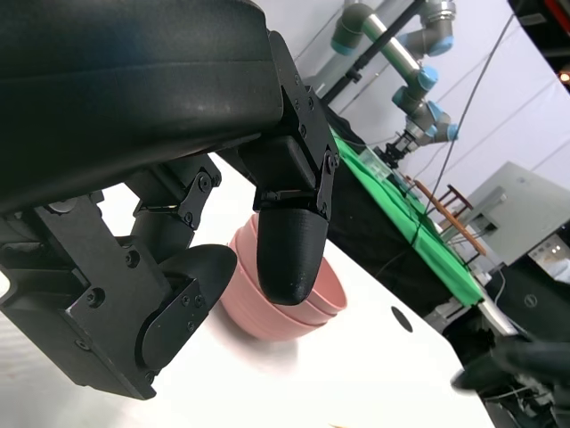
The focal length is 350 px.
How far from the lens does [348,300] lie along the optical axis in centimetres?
55.2

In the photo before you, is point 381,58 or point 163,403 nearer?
point 163,403

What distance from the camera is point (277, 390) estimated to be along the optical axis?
0.296 m

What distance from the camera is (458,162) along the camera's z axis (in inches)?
78.41

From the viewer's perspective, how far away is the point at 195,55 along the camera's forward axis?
7.0cm

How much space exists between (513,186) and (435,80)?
73.9 centimetres

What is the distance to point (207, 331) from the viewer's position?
287mm

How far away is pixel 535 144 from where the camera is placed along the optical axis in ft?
6.357

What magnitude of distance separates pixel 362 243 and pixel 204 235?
2.384ft

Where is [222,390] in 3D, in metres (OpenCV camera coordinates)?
(-0.049, 0.129, 0.255)

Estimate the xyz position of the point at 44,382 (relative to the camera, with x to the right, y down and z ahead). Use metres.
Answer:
(-0.126, 0.086, 0.179)

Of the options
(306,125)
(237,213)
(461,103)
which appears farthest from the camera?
(461,103)

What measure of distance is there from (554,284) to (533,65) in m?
1.132

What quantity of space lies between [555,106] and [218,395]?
2.278 metres

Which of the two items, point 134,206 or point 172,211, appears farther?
point 134,206

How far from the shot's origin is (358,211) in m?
0.999

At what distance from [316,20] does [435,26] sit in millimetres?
552

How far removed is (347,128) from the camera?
137.3 cm

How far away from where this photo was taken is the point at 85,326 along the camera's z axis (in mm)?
77

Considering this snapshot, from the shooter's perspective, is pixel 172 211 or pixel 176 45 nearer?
pixel 176 45

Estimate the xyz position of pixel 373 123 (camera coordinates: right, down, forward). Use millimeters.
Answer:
(440, -476, 1856)

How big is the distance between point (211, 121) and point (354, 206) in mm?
939

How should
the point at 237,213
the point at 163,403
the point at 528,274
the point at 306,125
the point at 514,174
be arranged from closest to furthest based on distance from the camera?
the point at 306,125
the point at 163,403
the point at 237,213
the point at 528,274
the point at 514,174
